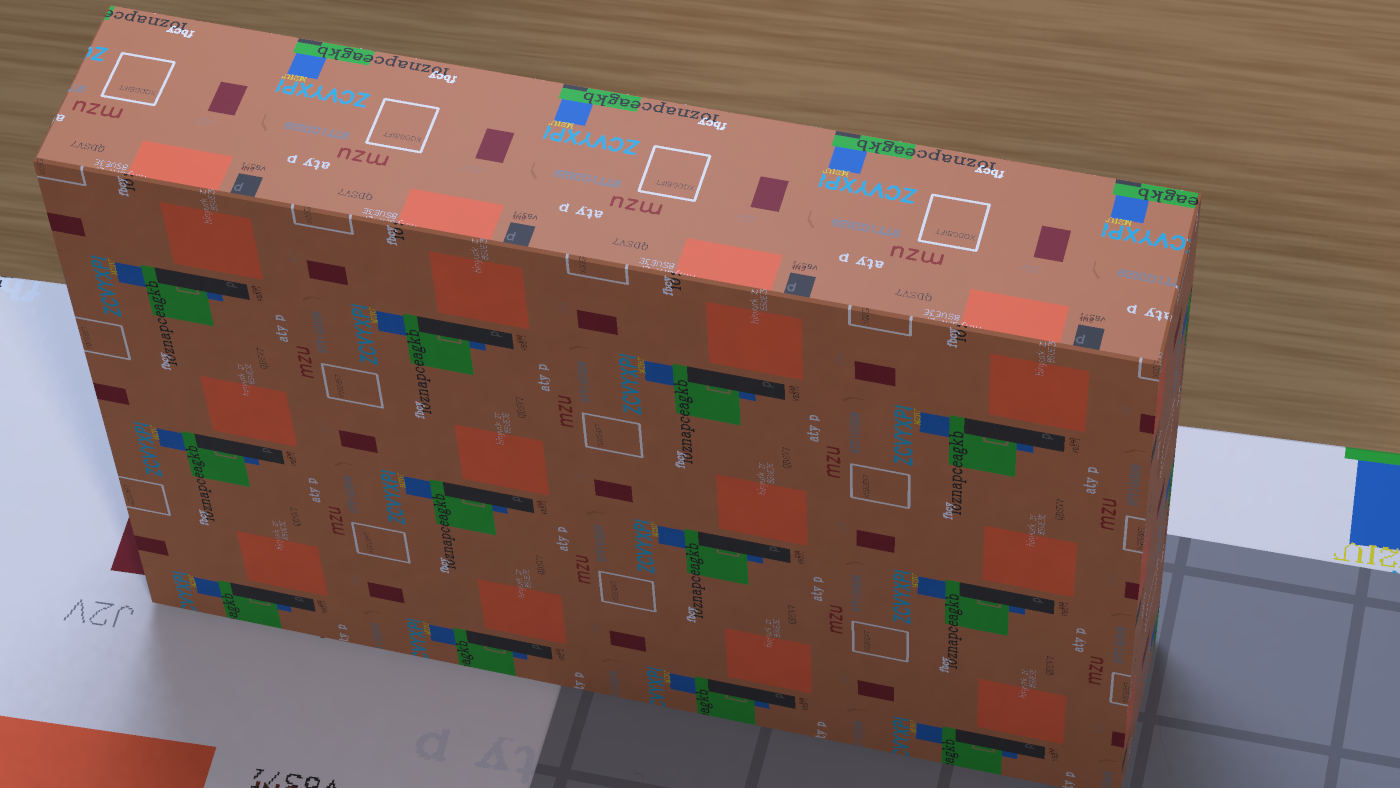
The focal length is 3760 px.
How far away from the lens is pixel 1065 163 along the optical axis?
2097 millimetres

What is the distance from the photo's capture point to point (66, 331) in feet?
3.821

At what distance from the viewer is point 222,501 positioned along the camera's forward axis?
1.046 meters

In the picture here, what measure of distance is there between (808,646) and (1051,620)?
75 millimetres

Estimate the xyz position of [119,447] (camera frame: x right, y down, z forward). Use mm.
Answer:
(-160, 15, 1038)

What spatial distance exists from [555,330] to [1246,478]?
0.264 metres

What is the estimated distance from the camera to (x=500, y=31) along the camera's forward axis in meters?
2.175

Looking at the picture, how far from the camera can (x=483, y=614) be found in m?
1.057

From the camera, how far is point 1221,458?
1.118 meters

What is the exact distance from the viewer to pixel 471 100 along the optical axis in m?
0.951

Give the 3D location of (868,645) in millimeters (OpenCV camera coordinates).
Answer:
(46, 68, 1018)

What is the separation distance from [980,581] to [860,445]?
2.31 inches

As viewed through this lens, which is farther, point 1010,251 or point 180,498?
point 180,498

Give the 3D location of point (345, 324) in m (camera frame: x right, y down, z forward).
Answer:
(-0.091, -0.018, 0.965)

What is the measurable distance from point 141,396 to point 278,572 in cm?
7.9

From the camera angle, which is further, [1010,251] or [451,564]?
[451,564]

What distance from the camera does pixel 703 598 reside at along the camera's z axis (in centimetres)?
102.1

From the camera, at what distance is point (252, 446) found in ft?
3.348

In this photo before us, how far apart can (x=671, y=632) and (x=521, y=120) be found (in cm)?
16.8

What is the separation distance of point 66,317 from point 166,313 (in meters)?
0.195
